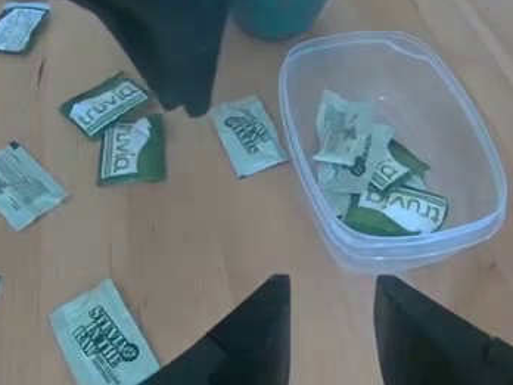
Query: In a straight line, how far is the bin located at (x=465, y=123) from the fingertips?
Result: roughly 7.6 inches
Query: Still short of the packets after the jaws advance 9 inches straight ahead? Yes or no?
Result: no
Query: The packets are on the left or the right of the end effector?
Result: left
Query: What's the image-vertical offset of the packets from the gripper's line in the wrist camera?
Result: 2.9 inches down
